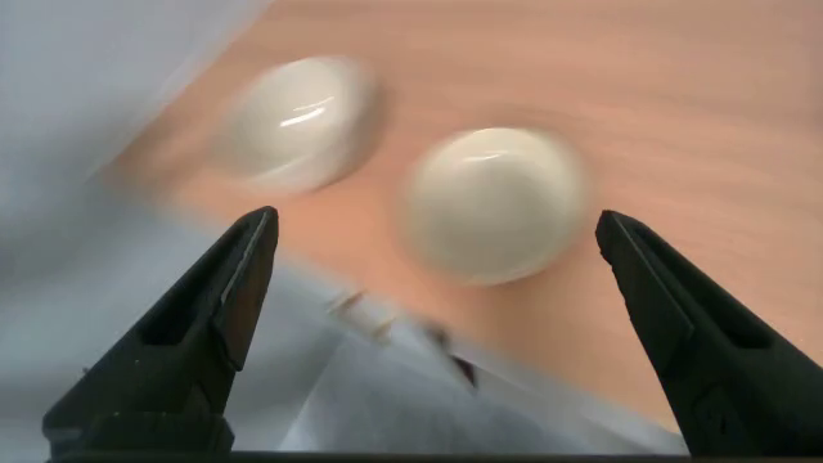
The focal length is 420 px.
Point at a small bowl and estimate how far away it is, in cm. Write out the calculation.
Location: (493, 199)
Opposite edges: (403, 205), (583, 205)
Size in pixels = 583 − 403 = 180 px
True size ≈ 13.5 cm
Distance from the camera = focal length × true size / size in pixels = 420 × 13.5 / 180 = 31.5 cm
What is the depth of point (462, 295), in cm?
28.5
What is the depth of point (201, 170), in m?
0.440
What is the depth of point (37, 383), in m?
0.586
